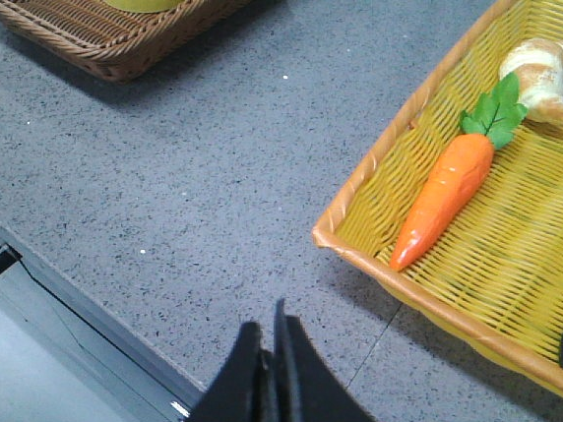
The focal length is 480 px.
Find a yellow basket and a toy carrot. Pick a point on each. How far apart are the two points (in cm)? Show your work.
Yellow basket: pixel (498, 280), depth ≈ 35.4 cm
Toy carrot: pixel (459, 172), depth ≈ 36.8 cm
Difference in the image plane ≈ 8.3 cm
Depth difference = 36.8 − 35.4 = 1.4 cm
Distance = √(difference in the image plane² + depth difference²) = √(8.3² + 1.4²) = 8.4 cm
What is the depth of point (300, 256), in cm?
36.9
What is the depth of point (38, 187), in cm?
40.0
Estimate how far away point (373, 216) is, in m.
0.342
